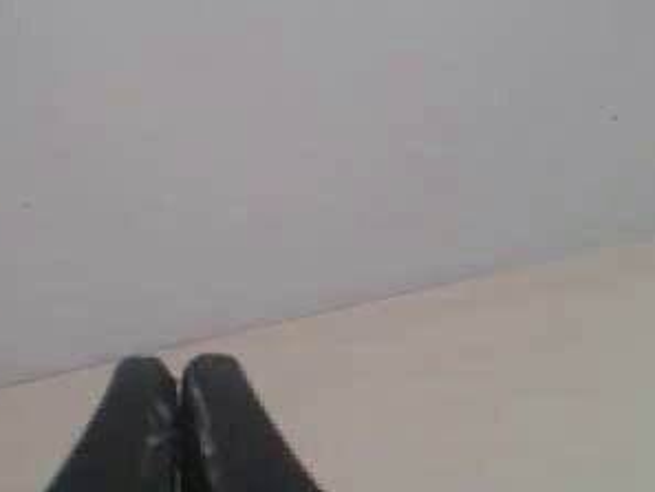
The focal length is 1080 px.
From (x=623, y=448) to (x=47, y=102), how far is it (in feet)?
1.266

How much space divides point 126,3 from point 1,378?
0.940 ft

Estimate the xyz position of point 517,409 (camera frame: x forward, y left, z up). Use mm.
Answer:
(577, -93, -80)

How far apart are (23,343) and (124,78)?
0.208 meters

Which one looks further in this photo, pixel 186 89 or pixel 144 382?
pixel 186 89

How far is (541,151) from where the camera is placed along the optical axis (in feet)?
2.252

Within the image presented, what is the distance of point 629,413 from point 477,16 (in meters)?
0.241

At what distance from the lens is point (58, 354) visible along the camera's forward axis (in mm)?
749

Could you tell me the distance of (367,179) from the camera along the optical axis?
69.4cm

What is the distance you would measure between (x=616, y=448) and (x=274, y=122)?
0.901 ft

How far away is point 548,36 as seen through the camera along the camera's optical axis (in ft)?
2.162

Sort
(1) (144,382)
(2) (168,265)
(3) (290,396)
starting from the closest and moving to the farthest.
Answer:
(1) (144,382)
(3) (290,396)
(2) (168,265)

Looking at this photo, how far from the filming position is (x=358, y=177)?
2.275 feet

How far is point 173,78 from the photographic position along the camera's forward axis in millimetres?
668

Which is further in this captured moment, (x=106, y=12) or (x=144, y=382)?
(x=106, y=12)

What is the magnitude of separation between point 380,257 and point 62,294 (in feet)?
0.704

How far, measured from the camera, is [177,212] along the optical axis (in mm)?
704

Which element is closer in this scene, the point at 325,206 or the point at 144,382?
the point at 144,382

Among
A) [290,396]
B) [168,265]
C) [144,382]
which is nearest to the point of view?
[144,382]

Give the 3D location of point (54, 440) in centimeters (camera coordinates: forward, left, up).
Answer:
(66.6, 16.7, -11.9)

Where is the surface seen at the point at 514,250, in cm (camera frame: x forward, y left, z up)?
(71.3, -11.6, -0.2)

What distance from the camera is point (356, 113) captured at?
676 millimetres

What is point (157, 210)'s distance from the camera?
2.309 ft
